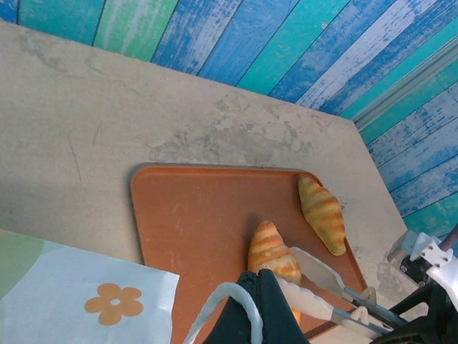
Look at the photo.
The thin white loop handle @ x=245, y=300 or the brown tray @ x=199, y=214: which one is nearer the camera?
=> the thin white loop handle
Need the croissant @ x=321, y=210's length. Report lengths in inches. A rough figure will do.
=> roughly 5in
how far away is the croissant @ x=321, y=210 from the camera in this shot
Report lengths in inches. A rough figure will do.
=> roughly 21in
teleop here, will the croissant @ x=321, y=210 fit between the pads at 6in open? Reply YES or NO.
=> YES
